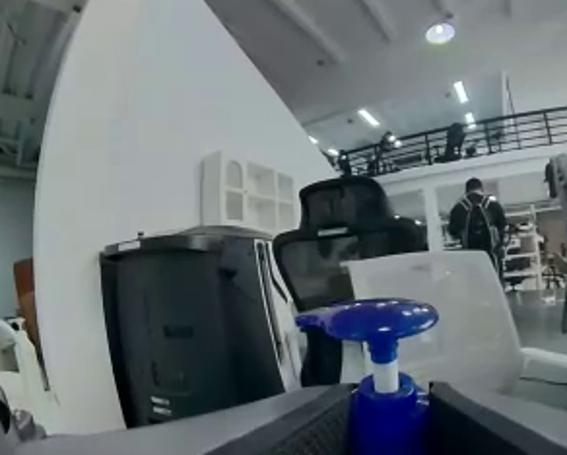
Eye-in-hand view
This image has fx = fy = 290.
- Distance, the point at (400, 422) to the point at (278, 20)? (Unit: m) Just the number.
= 6.658
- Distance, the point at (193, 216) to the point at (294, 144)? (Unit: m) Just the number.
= 1.667
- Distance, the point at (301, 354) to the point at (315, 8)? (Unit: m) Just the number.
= 6.184
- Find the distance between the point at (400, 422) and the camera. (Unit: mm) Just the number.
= 83
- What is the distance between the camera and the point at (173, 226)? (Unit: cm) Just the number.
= 239.9
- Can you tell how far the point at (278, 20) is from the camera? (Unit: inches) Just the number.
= 209.6
